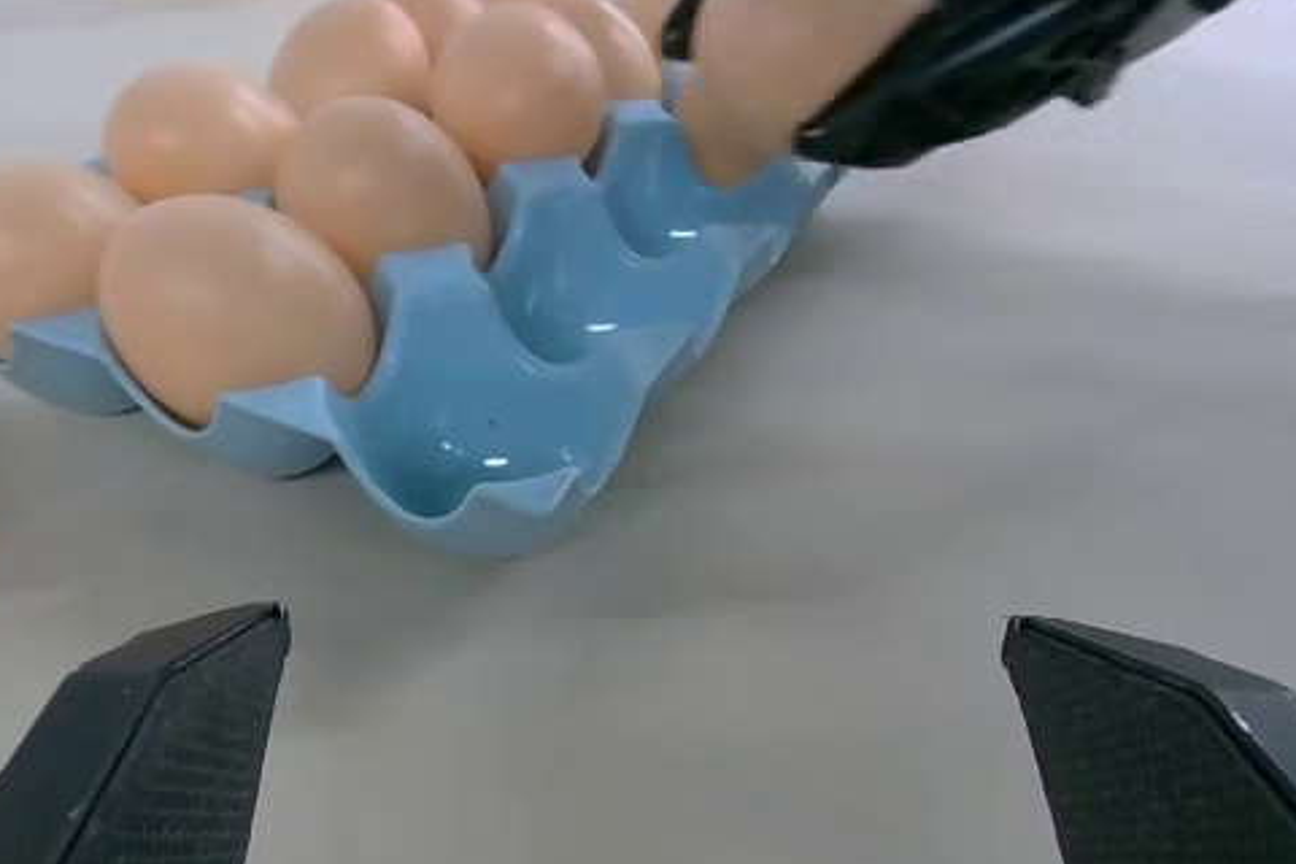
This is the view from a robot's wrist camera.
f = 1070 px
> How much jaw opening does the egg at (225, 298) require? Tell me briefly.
4.2 centimetres, roughly.
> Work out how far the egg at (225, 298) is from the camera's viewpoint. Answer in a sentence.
The camera is 17.4 centimetres from the egg at (225, 298).
